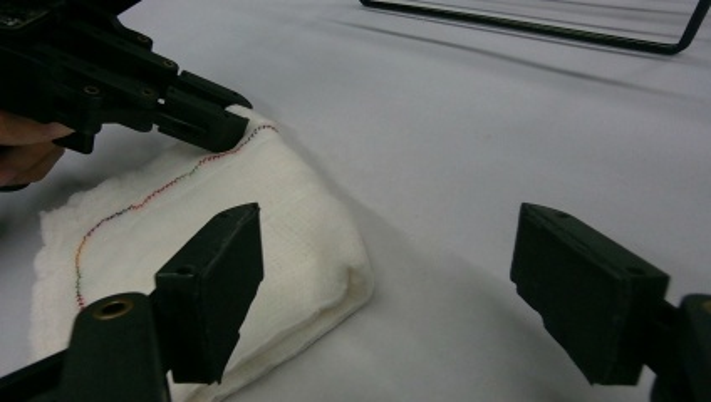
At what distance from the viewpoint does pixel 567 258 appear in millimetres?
75

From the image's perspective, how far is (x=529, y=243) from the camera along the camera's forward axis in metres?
0.09

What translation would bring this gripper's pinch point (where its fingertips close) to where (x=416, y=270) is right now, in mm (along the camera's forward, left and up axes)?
(22, -14, -19)

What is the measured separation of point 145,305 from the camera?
62 mm

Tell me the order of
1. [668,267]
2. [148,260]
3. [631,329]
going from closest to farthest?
[631,329]
[668,267]
[148,260]

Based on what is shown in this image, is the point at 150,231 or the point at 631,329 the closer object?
the point at 631,329

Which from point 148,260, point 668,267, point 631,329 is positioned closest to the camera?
point 631,329

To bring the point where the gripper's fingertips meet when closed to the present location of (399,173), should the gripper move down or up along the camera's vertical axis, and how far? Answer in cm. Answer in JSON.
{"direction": "up", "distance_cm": 1.9}

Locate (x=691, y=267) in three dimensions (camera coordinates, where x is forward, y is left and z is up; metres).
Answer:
(0.111, -0.103, -0.020)

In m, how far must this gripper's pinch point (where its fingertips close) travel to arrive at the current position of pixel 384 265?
0.03

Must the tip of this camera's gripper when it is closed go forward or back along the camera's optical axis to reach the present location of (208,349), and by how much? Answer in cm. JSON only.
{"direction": "back", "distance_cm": 4.6}

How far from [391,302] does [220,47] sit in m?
0.26

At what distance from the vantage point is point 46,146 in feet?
0.61

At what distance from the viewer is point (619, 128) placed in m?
0.15

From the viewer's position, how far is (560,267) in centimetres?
7.7

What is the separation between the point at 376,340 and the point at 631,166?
11.4 cm

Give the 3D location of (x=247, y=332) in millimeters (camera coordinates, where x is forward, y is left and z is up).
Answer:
(121, 36, -44)

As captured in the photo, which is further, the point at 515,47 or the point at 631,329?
the point at 515,47

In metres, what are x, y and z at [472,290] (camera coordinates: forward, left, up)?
(0.125, -0.040, -0.031)

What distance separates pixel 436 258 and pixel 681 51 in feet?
0.48

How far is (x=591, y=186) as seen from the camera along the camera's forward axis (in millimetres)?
135

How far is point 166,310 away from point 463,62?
19.0cm

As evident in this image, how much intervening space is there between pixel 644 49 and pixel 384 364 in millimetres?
182

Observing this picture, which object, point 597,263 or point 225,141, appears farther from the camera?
point 225,141

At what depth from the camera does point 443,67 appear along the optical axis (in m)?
0.20

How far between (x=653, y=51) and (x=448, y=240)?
0.13 metres

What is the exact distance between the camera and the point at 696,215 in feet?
0.39
